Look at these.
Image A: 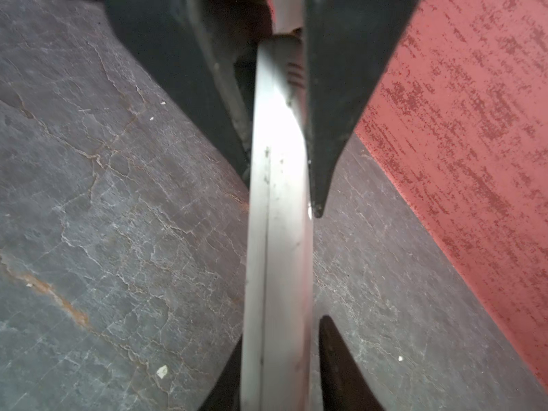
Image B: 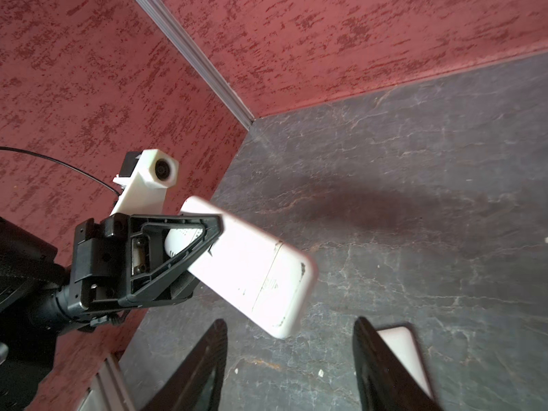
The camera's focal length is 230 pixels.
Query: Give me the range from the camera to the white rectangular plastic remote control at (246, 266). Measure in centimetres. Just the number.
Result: 17.1
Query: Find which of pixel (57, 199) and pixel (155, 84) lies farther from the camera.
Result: pixel (155, 84)
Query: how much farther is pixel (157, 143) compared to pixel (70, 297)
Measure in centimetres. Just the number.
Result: 46.4
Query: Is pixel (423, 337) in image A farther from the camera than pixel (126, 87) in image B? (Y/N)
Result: N
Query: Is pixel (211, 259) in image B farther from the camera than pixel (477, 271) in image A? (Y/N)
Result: N
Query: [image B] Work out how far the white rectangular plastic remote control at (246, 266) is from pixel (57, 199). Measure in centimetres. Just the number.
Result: 54.8
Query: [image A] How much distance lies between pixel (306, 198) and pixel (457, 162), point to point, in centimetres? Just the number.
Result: 50.4
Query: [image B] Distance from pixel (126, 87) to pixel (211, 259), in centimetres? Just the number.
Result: 58.5
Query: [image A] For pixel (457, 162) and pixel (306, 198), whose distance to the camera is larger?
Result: pixel (457, 162)
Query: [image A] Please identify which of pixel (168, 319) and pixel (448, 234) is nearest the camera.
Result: pixel (168, 319)
